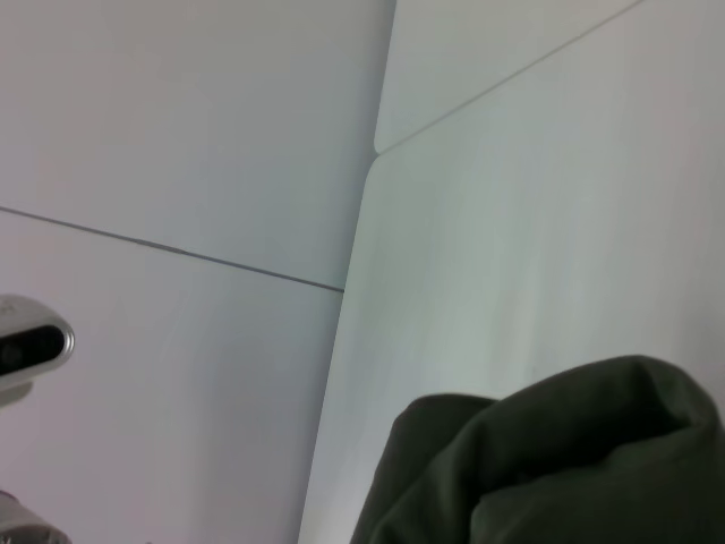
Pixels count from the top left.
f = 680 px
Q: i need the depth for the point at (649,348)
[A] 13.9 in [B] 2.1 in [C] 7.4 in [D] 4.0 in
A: A
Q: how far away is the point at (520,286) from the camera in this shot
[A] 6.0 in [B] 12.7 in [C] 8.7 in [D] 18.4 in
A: D
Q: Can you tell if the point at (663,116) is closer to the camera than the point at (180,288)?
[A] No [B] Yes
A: B
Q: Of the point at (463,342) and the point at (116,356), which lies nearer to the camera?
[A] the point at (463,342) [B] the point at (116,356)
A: A
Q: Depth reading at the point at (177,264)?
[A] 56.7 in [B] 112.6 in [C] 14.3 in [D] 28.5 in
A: D
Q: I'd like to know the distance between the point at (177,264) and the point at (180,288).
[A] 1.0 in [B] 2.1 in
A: A
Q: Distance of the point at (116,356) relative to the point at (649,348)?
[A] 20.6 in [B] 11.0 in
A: A
